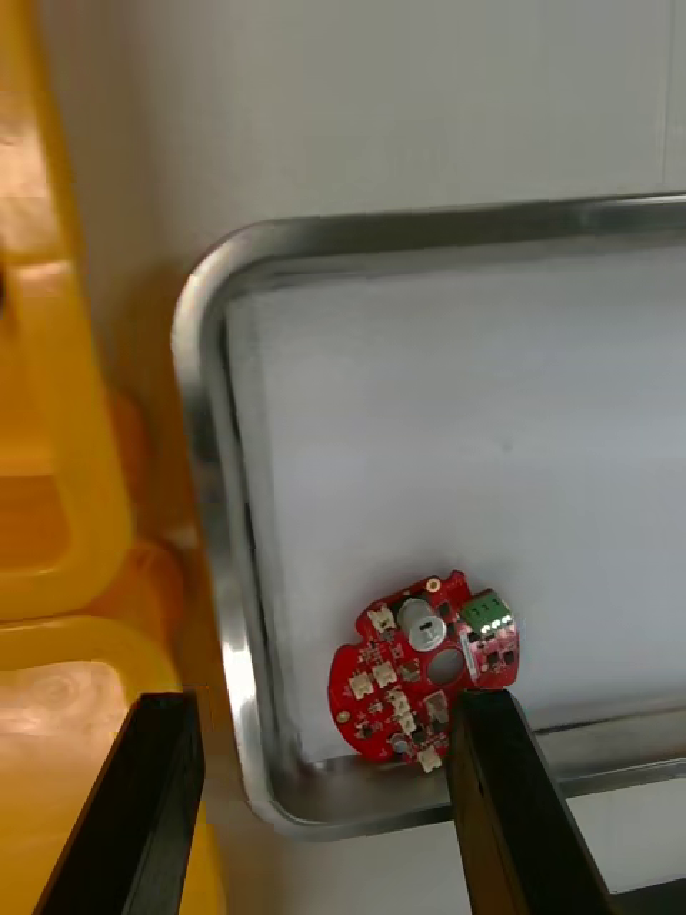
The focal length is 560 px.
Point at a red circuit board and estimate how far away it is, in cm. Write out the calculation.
Position in the image: (382, 696)
Edge pixels: (352, 744), (487, 591)
Span in the image = √((487 − 352)² + (744 − 591)²) = 204 px
Real span ≈ 8.9 cm
Depth = focal length × real span / span in the image = 560 × 8.9 / 204 = 24.4 cm
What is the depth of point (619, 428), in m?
0.232
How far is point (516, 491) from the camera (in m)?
0.234
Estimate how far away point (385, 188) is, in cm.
19.4
